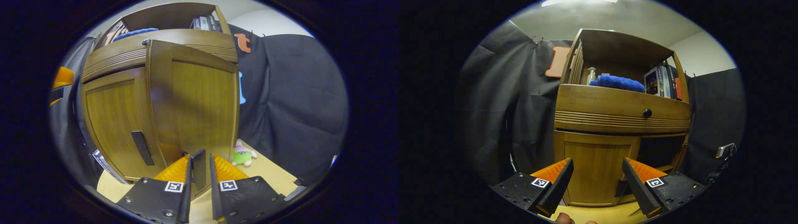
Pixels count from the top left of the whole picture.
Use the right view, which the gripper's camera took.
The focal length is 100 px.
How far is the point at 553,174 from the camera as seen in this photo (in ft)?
0.282

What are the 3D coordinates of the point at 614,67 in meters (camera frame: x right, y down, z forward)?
(0.118, -0.384, 0.663)

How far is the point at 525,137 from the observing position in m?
0.497

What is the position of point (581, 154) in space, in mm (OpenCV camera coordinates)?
(-51, 140, 274)

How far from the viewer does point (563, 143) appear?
0.266m

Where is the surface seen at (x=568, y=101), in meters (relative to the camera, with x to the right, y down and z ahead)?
(-0.083, -0.038, 0.267)

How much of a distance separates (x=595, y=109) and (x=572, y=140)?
4.78 inches

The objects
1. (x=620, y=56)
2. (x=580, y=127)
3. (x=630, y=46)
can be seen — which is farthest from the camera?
(x=620, y=56)

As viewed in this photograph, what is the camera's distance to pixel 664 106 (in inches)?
11.33

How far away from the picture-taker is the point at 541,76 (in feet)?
1.933

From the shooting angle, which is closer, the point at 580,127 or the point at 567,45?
the point at 580,127

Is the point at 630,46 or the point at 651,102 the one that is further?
the point at 630,46

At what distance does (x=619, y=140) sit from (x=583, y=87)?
0.204 meters

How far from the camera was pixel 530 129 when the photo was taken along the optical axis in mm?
525

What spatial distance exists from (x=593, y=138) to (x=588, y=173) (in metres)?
0.152

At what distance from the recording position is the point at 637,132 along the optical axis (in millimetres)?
278

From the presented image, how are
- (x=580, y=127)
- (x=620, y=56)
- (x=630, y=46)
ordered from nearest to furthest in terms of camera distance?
(x=580, y=127), (x=630, y=46), (x=620, y=56)

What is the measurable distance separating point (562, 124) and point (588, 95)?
117mm

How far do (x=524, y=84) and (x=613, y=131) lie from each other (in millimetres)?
652

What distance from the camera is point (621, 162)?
286mm

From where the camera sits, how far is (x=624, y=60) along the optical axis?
61.0 centimetres

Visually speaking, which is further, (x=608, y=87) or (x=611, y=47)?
(x=611, y=47)

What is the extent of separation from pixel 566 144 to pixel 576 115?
0.102 meters
